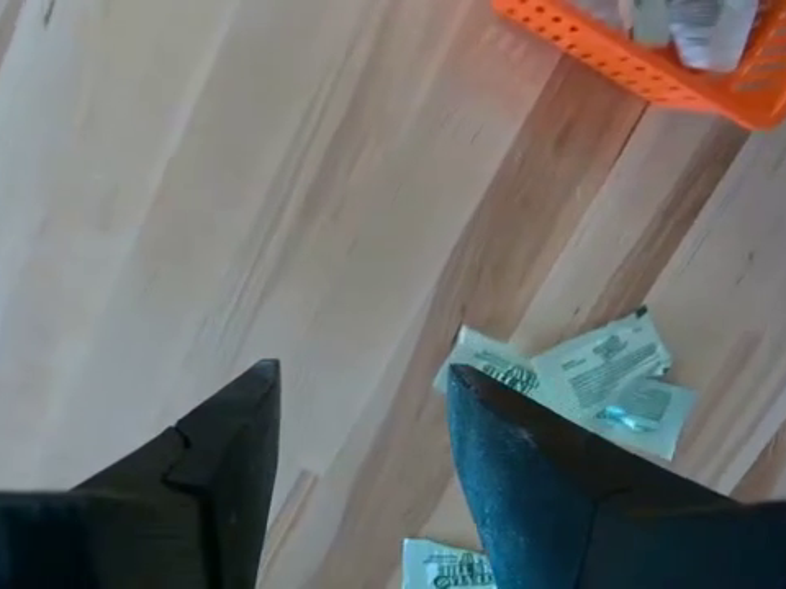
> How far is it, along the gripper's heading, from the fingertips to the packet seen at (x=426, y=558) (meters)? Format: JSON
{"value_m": 0.113}
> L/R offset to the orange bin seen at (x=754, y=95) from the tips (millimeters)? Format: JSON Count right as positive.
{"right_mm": 141}
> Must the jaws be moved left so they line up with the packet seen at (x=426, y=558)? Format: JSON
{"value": false}
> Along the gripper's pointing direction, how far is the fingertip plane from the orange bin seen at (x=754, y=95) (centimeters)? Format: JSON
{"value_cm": 10.2}
